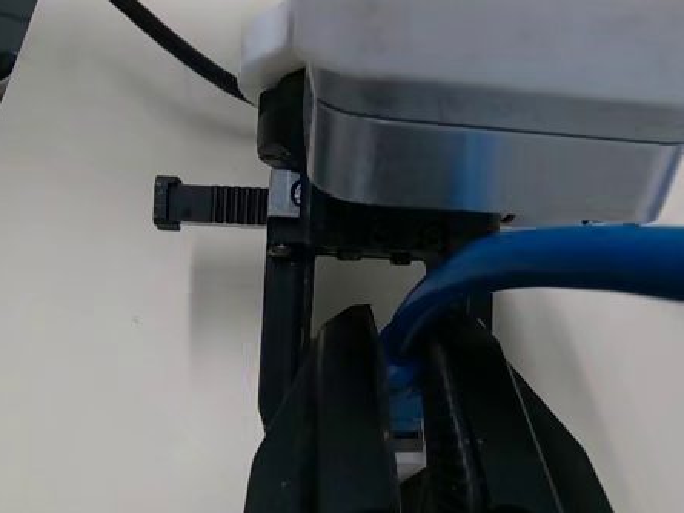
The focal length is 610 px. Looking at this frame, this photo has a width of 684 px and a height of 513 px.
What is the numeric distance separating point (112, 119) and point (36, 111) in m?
0.025

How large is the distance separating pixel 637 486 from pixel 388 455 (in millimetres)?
127

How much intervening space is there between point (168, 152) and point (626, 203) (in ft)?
0.492

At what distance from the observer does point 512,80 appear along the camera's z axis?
6.2 centimetres

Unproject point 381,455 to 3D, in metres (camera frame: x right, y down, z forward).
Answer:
(0.004, 0.021, 0.063)

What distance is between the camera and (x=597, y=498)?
0.062 metres

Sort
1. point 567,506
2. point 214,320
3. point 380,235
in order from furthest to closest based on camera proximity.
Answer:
point 214,320 → point 380,235 → point 567,506

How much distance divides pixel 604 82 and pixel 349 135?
0.088ft

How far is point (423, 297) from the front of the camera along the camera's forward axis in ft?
0.244

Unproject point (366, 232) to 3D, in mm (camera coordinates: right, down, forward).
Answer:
(4, -4, 112)

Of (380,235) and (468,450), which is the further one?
(380,235)

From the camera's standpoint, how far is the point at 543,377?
171 mm

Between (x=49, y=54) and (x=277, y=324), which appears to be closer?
(x=277, y=324)

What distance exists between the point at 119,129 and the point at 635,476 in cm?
18.3

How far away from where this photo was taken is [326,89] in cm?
6.7

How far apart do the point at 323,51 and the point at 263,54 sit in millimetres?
56

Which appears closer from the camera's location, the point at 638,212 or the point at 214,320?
the point at 638,212

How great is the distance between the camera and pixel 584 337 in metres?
0.179

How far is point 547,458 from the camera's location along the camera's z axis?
0.214 ft

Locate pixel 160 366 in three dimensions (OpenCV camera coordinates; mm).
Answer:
(-48, 29, 159)

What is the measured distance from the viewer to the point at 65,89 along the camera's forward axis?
199 mm

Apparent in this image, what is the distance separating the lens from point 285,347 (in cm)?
12.2

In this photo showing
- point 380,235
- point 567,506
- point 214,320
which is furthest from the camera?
point 214,320
